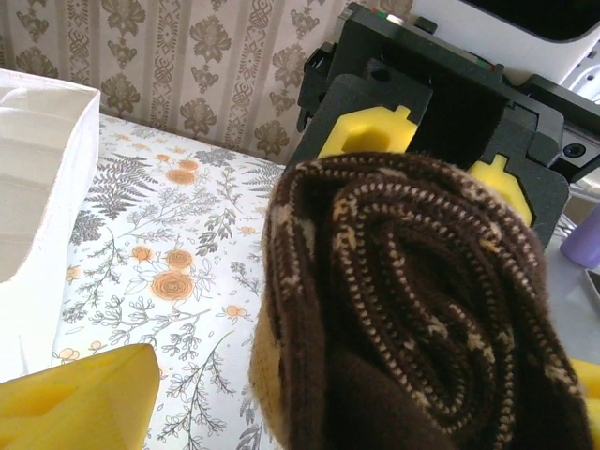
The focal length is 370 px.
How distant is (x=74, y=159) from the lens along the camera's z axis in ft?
1.116

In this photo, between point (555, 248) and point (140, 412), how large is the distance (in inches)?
33.73

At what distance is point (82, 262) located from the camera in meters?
0.354

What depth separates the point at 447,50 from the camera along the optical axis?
0.107 metres

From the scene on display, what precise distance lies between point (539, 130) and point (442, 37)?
0.046 metres

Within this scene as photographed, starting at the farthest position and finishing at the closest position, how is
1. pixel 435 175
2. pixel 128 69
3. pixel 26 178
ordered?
pixel 128 69 > pixel 26 178 > pixel 435 175

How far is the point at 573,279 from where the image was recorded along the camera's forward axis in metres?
0.648

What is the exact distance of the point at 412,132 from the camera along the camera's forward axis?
95 mm

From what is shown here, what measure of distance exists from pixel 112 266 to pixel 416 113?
1.152 ft

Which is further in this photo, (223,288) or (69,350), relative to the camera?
(223,288)

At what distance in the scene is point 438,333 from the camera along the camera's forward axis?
0.182 feet

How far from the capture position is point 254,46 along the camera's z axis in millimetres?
599

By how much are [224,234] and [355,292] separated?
16.29 inches

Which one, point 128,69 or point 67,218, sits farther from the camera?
point 128,69

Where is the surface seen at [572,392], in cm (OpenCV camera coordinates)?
(4.0, 2.5, 5.3)

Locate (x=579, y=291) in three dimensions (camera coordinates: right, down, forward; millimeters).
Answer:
(476, 113, 622)

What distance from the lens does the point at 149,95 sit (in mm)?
651

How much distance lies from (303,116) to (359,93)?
0.187ft

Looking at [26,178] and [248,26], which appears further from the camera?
[248,26]

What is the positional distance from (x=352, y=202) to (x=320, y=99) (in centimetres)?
8.9

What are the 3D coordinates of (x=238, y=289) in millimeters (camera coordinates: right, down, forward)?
(-69, 68, 389)

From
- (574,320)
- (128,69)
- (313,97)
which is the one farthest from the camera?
(128,69)

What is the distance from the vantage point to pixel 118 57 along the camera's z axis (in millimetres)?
615
